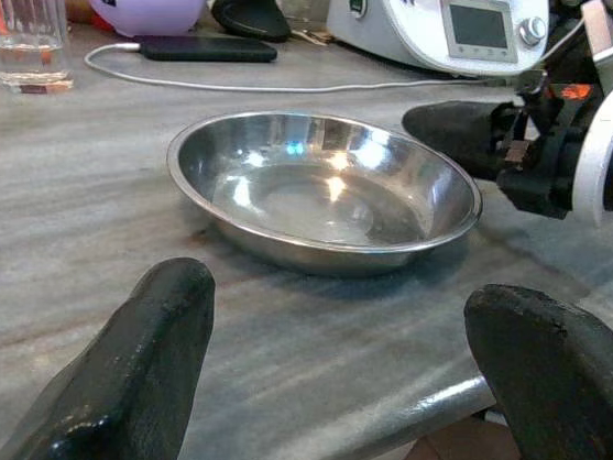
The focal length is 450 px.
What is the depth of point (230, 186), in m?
0.24
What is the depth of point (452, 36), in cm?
54.2
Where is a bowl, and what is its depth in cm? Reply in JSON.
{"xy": [323, 195], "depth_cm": 24.7}
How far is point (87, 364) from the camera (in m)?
0.06
